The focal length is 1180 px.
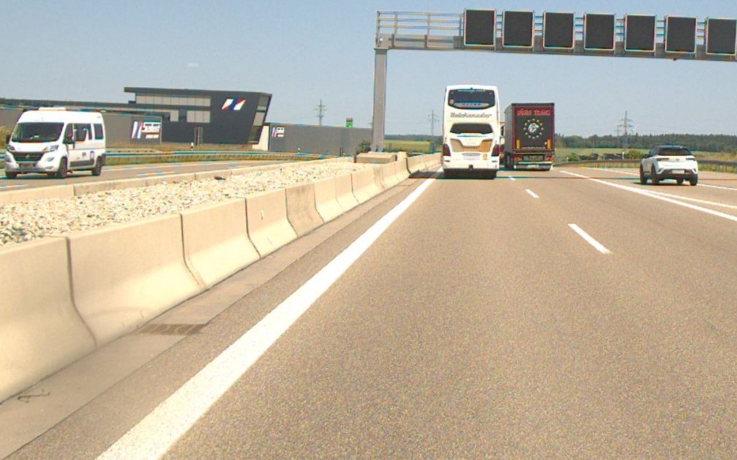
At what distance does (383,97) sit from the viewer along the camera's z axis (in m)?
54.3

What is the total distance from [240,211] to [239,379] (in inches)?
309

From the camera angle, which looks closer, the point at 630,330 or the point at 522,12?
the point at 630,330

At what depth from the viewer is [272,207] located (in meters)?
17.9

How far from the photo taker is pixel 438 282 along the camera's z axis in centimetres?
1301

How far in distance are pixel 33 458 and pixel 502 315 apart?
533cm

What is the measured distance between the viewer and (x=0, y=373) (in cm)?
737

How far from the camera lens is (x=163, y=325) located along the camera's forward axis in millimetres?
10113

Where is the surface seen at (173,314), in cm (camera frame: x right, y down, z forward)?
(-171, 70, 1079)

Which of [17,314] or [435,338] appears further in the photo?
[435,338]

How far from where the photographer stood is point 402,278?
13426 mm

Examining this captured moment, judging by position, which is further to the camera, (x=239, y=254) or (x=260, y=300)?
(x=239, y=254)

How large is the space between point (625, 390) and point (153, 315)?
15.5 ft

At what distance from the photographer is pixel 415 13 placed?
54.7 meters

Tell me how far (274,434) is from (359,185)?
82.1 feet

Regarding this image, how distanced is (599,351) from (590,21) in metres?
46.0

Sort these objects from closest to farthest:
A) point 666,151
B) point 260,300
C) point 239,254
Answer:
point 260,300, point 239,254, point 666,151

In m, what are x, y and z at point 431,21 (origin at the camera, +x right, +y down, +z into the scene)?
(2.89, -9.25, 54.58)

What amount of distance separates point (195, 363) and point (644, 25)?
47381 mm

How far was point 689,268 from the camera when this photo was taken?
1440cm

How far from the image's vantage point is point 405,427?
6444mm

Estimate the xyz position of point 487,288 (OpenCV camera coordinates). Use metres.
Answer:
(1.26, 0.59, 12.52)

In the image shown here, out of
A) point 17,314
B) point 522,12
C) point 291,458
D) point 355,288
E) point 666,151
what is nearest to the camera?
point 291,458
